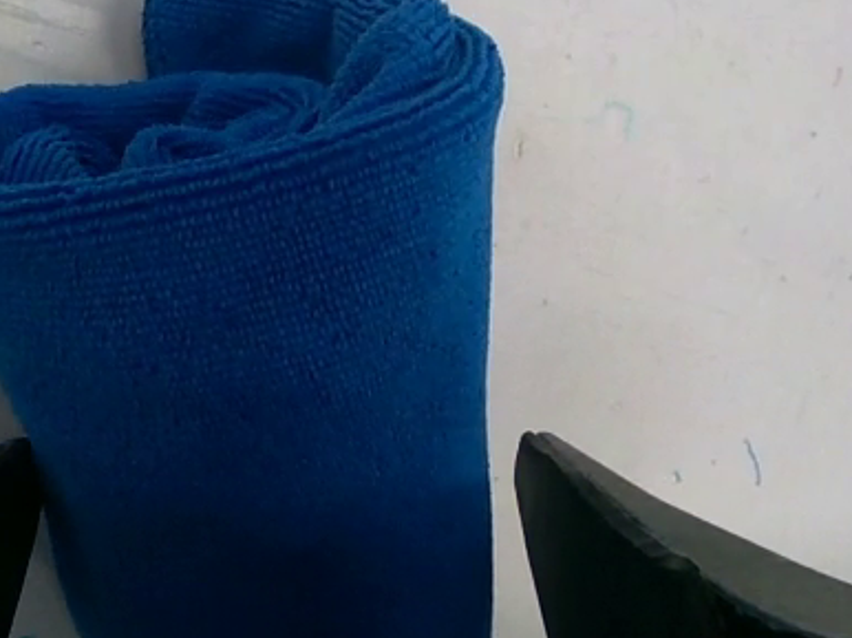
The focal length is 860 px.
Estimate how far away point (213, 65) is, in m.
0.152
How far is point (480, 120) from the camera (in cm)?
10.0
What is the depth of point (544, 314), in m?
0.230
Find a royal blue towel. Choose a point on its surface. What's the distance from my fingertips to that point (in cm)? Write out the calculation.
Where the fingertips would meet: pixel (280, 449), depth ≈ 14.8 cm
Royal blue towel: pixel (213, 268), depth ≈ 9.5 cm
Ahead = object depth − fingertip depth = 9.5 − 14.8 = -5.3 cm
Right of the fingertips ≈ -0.4 cm
Down from the fingertips ≈ -2.9 cm
Total distance = √(ahead² + right² + down²) = √((-5.3)² + (-0.4)² + (-2.9)²) = 6.1 cm
